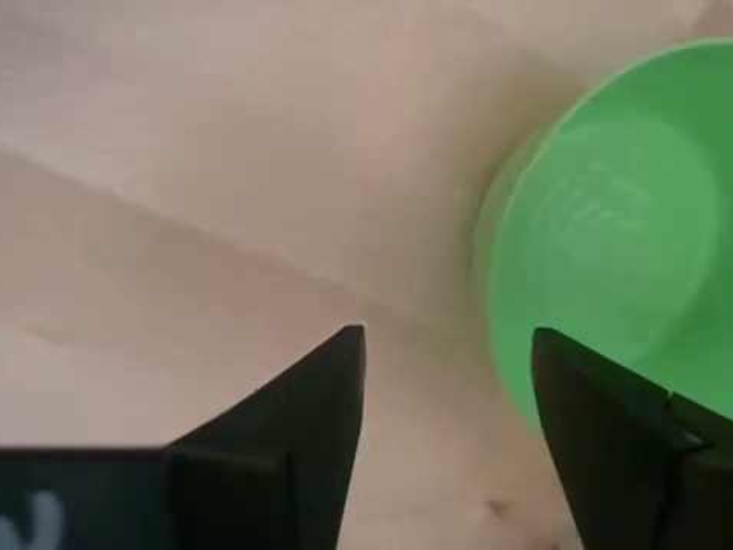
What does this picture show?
A robot gripper's black fingers are positioned over a light wooden surface, with one of them overlapping the rim of a green bowl-like container that is partly out of frame.
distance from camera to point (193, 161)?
14.7 cm
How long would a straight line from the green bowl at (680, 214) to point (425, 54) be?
10.4 cm
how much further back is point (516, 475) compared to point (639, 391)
12.1 cm
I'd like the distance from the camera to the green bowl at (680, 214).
16.4 cm
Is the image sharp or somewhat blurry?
The image is somewhat blurry, with soft detail throughout.
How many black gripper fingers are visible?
Two
